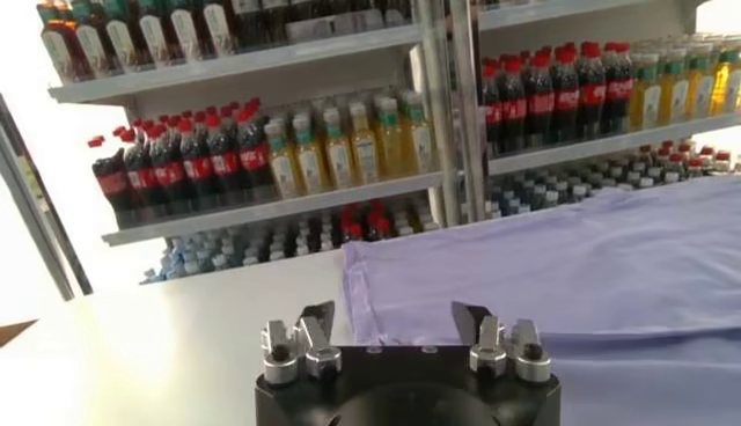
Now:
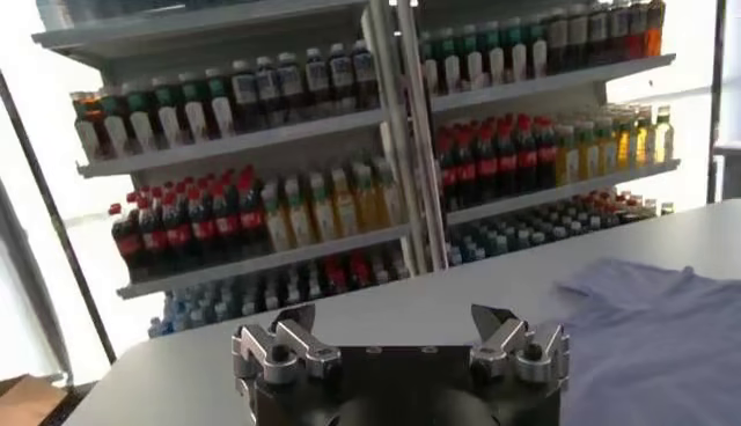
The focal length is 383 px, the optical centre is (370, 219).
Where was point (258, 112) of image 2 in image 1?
[261, 25]
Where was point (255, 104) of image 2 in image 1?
[256, 15]
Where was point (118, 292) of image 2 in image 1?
[104, 238]
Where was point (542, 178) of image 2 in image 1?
[610, 121]
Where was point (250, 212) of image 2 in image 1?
[251, 150]
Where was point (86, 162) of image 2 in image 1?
[59, 84]
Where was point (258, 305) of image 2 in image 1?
[261, 258]
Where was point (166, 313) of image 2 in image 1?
[162, 265]
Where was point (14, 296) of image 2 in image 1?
[20, 239]
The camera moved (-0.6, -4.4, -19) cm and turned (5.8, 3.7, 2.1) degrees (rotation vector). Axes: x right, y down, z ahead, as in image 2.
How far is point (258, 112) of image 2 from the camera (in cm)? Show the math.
Same point in image 1: (261, 25)
Lens distortion: small
With the camera's turn undone = (261, 25) rotated by (-5.8, -3.7, -2.1) degrees = (233, 72)
Shift in y = 72 − 112 = -40 px
Pixels from centre = 72 − 219 = -147 px
Depth = (focal length × move down − pixels from centre × move ahead) / shift = (383 × (-4.4) − (-147) × (-19)) / (-40) = (-1685.2 − 2793) / (-40) = -4478.2 / (-40) = 112.0 cm
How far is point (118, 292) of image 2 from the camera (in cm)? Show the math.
Same point in image 1: (104, 238)
Lens distortion: small
With the camera's turn undone = (104, 238) rotated by (-5.8, -3.7, -2.1) degrees = (64, 290)
Shift in x = 64 − 118 = -54 px
Pixels from centre = 64 − 370 = -306 px
Depth = (focal length × move right − pixels from centre × move ahead) / shift = (383 × (-0.6) − (-306) × (-19)) / (-54) = (-229.8 − 5814) / (-54) = -6043.8 / (-54) = 111.9 cm
